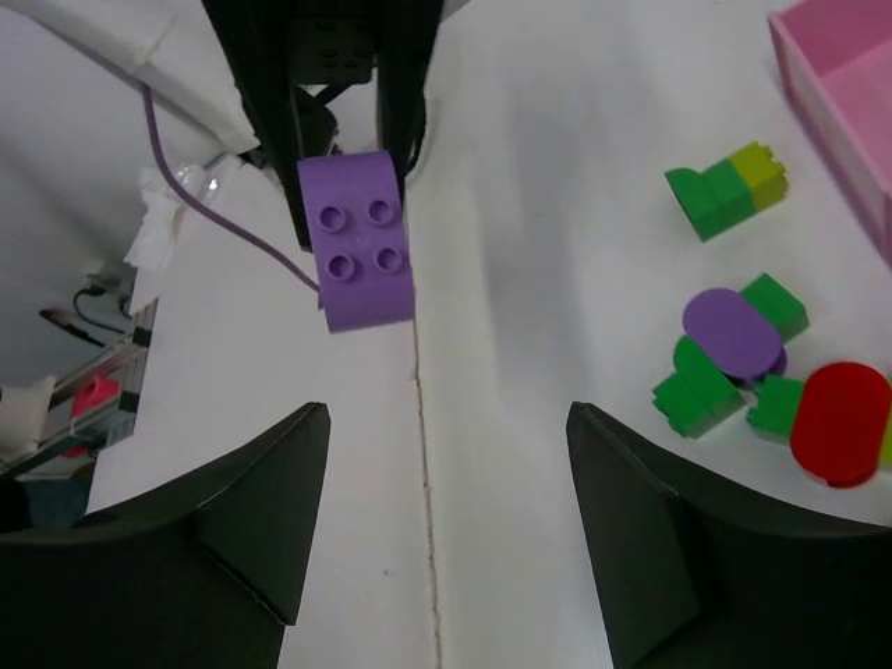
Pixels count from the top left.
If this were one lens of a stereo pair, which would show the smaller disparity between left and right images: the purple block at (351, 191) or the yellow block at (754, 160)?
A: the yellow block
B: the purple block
A
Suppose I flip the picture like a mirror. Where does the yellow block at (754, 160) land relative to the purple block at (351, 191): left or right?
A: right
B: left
B
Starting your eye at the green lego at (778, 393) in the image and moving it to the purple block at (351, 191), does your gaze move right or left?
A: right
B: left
B
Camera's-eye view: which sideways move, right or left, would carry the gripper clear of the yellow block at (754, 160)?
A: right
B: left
B
